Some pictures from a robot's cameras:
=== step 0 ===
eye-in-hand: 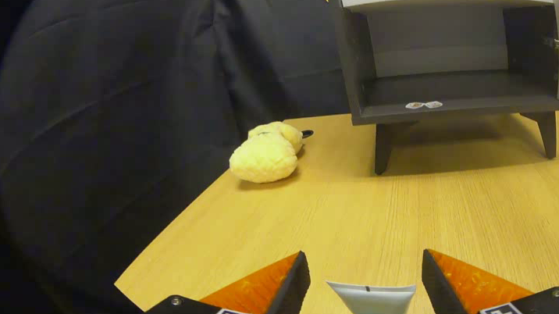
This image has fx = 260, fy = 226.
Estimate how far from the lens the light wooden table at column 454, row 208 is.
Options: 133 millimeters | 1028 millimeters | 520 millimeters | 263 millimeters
263 millimeters
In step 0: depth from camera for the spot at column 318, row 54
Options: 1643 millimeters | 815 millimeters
815 millimeters
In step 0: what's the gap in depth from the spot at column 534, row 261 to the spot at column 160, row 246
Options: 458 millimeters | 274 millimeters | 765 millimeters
274 millimeters
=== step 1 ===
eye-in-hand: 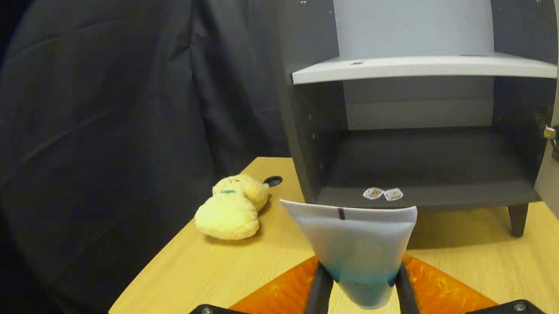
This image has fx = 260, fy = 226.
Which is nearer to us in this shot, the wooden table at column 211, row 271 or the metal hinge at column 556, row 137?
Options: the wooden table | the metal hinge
the metal hinge
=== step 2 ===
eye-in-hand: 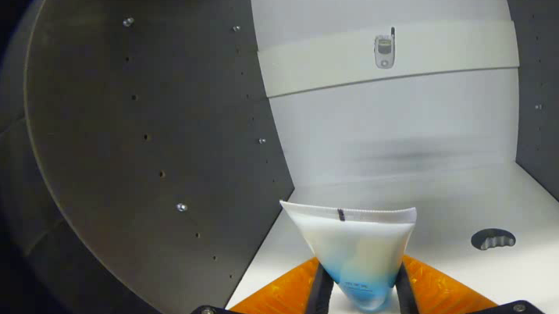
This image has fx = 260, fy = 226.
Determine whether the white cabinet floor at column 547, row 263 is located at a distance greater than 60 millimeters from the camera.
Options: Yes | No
Yes
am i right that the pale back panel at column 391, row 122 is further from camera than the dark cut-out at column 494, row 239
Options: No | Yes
Yes
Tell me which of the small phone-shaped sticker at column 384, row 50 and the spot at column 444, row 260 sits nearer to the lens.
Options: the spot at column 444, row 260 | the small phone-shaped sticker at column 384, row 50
the spot at column 444, row 260
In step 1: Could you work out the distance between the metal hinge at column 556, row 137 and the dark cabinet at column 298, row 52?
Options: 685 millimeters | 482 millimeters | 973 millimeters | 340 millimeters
340 millimeters
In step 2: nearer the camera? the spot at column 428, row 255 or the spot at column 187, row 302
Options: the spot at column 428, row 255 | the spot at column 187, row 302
the spot at column 187, row 302
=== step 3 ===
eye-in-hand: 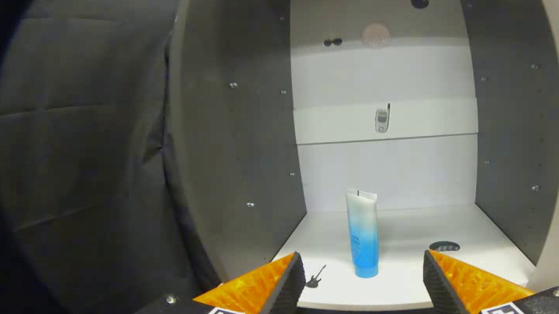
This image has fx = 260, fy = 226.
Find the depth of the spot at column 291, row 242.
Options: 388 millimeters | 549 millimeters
388 millimeters
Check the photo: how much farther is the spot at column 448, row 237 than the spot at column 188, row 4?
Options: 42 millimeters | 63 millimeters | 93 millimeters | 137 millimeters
93 millimeters
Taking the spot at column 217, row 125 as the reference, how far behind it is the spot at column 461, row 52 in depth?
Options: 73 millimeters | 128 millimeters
73 millimeters
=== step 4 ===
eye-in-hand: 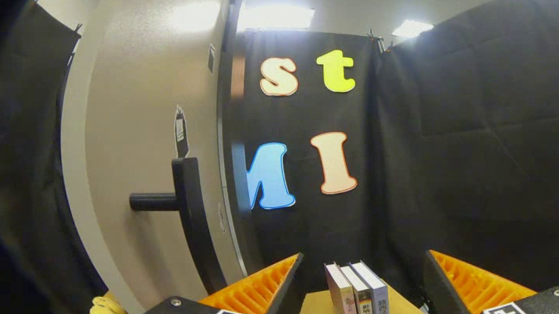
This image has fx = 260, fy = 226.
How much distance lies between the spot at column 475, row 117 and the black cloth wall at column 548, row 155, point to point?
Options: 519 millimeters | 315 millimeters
315 millimeters
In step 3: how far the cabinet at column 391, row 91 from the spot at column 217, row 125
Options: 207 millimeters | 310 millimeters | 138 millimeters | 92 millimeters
310 millimeters
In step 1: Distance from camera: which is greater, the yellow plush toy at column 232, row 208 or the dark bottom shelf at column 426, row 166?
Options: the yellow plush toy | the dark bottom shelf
the yellow plush toy
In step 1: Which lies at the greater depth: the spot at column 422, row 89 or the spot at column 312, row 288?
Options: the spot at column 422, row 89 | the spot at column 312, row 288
the spot at column 422, row 89
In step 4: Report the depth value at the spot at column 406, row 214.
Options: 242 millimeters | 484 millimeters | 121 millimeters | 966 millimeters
966 millimeters
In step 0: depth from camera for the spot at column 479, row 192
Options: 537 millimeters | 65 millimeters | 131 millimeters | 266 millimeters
266 millimeters
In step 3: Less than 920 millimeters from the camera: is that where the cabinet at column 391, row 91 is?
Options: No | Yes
Yes
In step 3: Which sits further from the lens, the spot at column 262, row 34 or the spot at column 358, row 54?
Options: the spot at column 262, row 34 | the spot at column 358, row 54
the spot at column 358, row 54
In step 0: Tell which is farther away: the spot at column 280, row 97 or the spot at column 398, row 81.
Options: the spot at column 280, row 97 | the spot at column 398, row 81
the spot at column 280, row 97
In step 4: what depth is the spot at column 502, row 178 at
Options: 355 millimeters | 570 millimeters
570 millimeters
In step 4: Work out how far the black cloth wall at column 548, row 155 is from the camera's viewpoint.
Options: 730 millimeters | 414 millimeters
414 millimeters
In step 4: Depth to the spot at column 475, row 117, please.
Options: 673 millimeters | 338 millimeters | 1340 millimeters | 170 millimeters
673 millimeters
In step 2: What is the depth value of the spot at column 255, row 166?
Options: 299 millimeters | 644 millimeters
299 millimeters
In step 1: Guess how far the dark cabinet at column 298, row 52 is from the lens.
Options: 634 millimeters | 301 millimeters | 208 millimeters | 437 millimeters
301 millimeters
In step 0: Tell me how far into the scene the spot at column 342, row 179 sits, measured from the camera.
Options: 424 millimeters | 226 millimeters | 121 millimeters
424 millimeters
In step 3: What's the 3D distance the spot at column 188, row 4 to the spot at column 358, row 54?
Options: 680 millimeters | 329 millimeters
329 millimeters
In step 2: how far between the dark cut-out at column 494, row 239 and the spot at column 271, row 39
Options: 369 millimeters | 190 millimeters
369 millimeters
